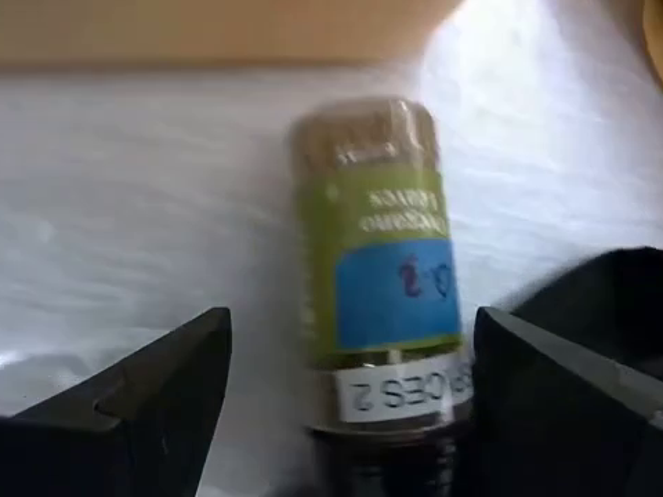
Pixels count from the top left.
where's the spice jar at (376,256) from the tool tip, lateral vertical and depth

0.5 centimeters right, 1.7 centimeters up and 0.7 centimeters forward

